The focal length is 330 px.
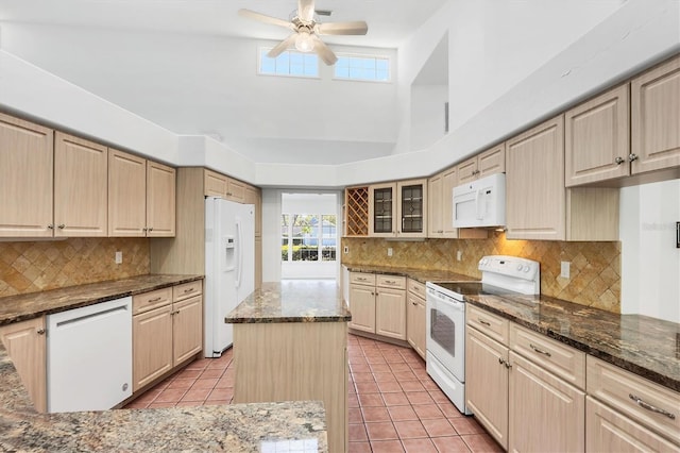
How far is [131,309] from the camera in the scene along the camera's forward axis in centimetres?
261

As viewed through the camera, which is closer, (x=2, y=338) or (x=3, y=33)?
(x=2, y=338)

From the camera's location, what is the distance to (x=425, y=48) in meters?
4.46

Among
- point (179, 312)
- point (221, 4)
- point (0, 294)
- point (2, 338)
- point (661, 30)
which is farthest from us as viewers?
point (221, 4)

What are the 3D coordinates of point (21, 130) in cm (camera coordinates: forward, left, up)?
(210, 203, 61)

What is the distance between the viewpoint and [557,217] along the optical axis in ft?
6.37

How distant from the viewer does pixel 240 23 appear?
4660 millimetres

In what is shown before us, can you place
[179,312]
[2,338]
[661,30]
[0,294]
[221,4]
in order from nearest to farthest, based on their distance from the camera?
1. [661,30]
2. [2,338]
3. [0,294]
4. [179,312]
5. [221,4]

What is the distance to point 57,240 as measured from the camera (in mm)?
2703

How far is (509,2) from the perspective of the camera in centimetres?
272

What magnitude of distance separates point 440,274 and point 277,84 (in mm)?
3748

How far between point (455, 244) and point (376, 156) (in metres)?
2.44

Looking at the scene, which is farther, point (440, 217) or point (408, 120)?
point (408, 120)

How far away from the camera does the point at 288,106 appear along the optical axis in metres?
5.19

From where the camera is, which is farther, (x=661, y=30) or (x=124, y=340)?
(x=124, y=340)

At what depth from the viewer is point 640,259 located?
5.99ft

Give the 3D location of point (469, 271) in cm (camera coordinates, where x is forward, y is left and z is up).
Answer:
(369, -145, -51)

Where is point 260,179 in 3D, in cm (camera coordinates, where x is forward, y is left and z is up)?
(505, 122, 73)

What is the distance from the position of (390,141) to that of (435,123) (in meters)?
0.78

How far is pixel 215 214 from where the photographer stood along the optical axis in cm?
364

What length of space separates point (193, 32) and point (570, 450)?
19.6ft

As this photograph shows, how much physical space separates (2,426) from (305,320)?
50.0 inches

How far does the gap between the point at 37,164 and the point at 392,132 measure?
448 centimetres
